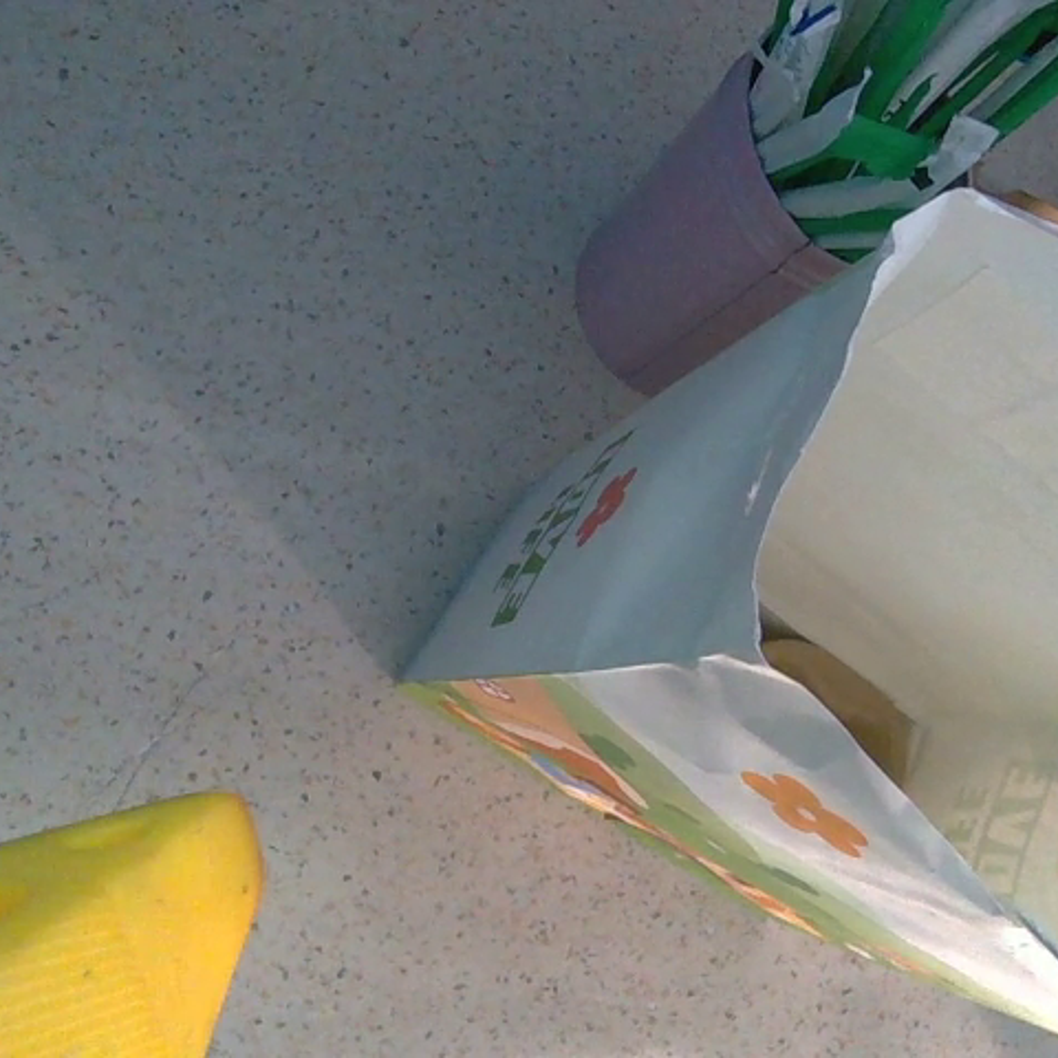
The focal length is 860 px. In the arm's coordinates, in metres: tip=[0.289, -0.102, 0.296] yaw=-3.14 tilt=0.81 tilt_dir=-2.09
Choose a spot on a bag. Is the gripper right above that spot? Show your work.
Bag: pixel (955, 468)
Going straight down, the gripper lands at: (336, 743)
Offset right in the image ≈ 0.141 m
Offset up in the image ≈ 0.084 m
Image right, in the arm's axes = (cos(yaw), sin(yaw)) = (cos(-3.14), sin(-3.14)) = (-1.000, -0.002)
Image up, in the arm's axes = (-sin(yaw), cos(yaw)) = (0.002, -1.000)
Move = offset right × image right + offset up × image up = 0.141 × (-1.000, -0.002) + 0.084 × (0.002, -1.000) = (-0.141, -0.084) m
New position = tip + move = (0.289, -0.102) + (-0.141, -0.084) = (0.148, -0.186) m
Distance to move = √((-0.141)² + (-0.084)²) = 0.164 m
Lined up (within 0.02 m)? 0.164 ≥ 0.02, so no
